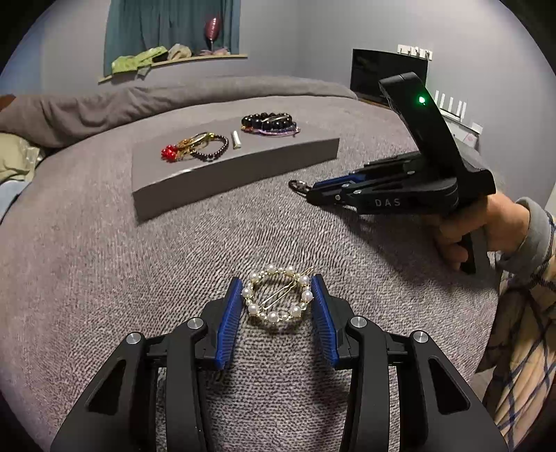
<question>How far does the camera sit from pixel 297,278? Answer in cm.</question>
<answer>12.9</answer>
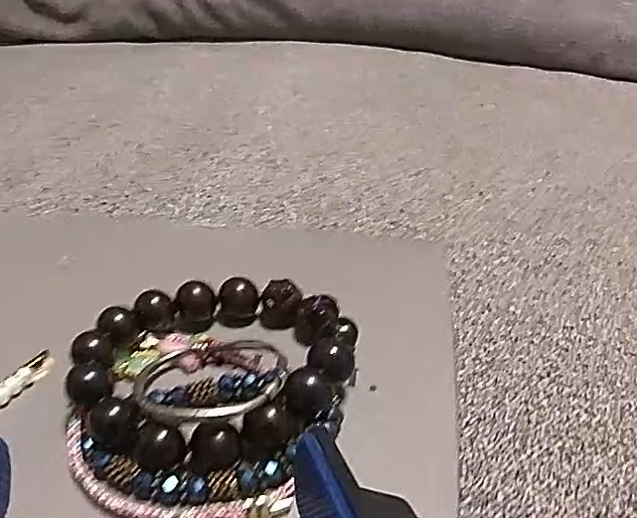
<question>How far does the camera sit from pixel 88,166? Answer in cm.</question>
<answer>41.6</answer>
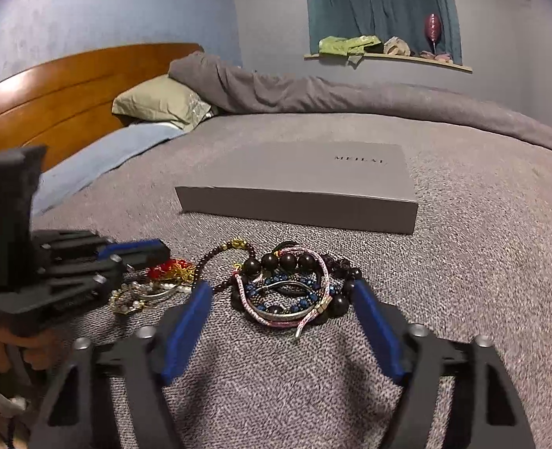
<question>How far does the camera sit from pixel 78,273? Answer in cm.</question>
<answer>11.5</answer>
